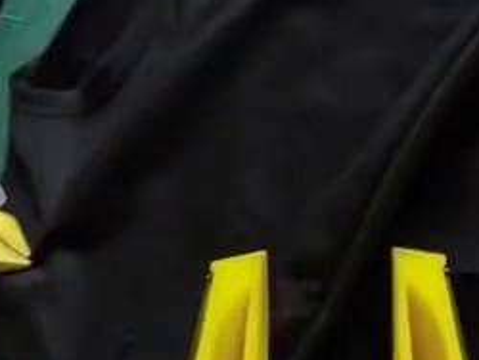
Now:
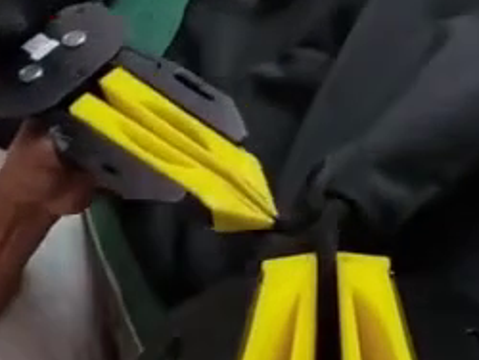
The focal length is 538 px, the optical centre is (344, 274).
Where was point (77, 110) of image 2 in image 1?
moved
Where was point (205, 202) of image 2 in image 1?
moved
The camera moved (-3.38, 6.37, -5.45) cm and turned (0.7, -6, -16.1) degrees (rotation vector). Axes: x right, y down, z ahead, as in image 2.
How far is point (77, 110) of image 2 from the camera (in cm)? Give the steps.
Same point in image 1: it moved, so can't triangulate
Estimated depth ≈ 20.5 cm
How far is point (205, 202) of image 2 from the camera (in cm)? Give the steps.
Same point in image 1: it moved, so can't triangulate
Estimated depth ≈ 20.1 cm
